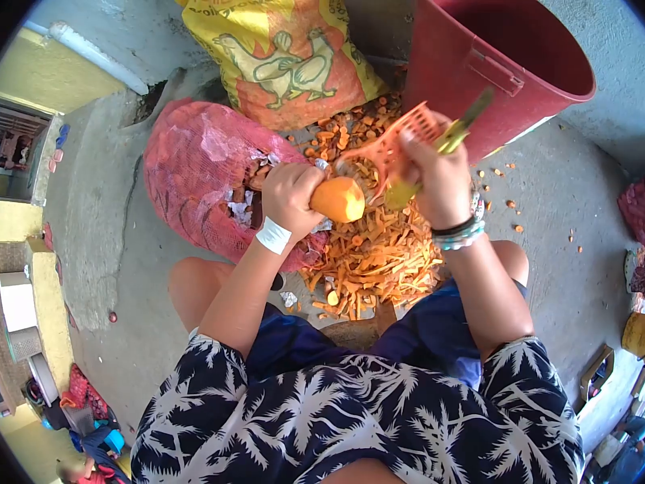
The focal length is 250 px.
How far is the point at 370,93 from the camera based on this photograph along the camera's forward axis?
28.24 inches

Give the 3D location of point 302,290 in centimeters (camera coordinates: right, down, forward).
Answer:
(-6.6, 16.1, 81.2)

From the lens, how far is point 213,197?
733 mm

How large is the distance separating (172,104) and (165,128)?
0.167 m

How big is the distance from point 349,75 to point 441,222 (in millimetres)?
616

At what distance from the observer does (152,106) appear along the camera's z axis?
42.52 inches

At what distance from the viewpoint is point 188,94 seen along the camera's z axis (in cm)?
90.1

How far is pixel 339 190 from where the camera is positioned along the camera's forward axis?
0.239m

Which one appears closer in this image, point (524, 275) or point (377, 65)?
point (524, 275)

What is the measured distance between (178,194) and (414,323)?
0.677m

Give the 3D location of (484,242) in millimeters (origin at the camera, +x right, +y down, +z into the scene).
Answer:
(164, 0, 213)

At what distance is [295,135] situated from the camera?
0.816 metres

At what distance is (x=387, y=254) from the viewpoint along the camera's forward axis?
63.8 cm

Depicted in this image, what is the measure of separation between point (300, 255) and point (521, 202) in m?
0.811

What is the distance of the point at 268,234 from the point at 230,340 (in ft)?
0.475

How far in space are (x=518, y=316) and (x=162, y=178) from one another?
0.848 metres

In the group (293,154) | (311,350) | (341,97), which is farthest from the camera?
(293,154)

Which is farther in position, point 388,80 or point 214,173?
point 388,80

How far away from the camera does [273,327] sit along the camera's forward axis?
407mm

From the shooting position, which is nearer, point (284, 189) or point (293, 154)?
point (284, 189)

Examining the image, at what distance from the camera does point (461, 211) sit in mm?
208

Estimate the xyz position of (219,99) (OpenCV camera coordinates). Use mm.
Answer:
(-495, -676, 962)

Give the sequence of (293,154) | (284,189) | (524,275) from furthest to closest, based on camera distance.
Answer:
(293,154)
(524,275)
(284,189)
